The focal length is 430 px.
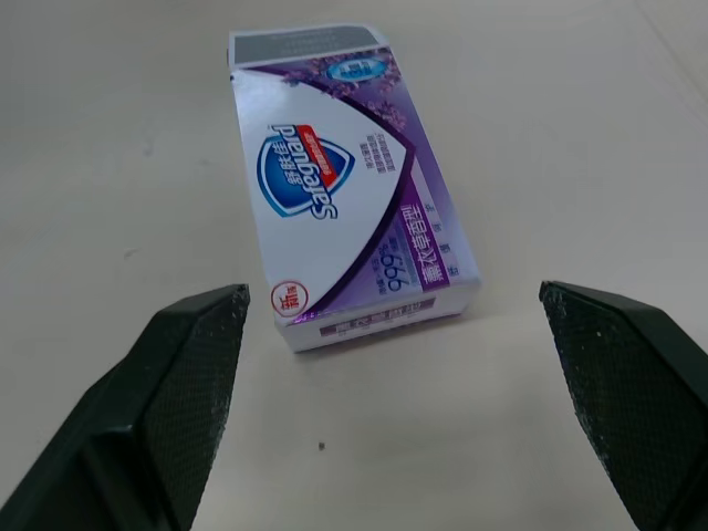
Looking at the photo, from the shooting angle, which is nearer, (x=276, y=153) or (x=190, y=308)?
(x=190, y=308)

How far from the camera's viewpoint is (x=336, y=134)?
14.2 cm

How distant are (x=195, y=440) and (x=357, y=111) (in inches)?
4.49

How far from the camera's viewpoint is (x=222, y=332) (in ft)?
0.279

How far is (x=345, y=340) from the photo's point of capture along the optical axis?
0.487 feet

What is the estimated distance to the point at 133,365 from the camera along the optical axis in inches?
2.47

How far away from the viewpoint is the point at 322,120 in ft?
0.474

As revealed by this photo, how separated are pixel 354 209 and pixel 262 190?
0.029 m

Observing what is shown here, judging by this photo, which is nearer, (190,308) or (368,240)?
(190,308)

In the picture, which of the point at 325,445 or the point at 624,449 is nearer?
the point at 624,449

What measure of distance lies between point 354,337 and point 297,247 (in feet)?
0.135

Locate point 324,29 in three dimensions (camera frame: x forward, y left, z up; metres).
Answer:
(0.167, 0.013, 0.092)

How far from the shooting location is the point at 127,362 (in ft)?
0.207

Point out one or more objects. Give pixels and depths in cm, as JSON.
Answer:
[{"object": "pack", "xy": [347, 178], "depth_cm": 13.5}]

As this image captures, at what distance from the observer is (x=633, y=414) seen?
7.0 centimetres

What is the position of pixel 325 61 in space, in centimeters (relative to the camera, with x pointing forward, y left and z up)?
(15.6, 1.1, 7.4)

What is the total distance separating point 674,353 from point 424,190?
3.25 inches

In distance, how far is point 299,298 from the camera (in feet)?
0.393
